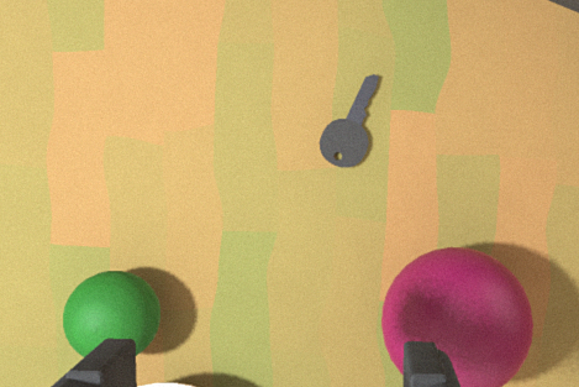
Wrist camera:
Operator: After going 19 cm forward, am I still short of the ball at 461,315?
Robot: no
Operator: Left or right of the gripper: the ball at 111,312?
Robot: left
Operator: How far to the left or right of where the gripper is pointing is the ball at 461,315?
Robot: right by 6.2 cm
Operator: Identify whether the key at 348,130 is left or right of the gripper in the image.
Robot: right
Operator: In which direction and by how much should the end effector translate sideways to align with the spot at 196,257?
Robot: left by 5.9 cm
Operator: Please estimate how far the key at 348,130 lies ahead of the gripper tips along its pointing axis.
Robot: 16.3 cm
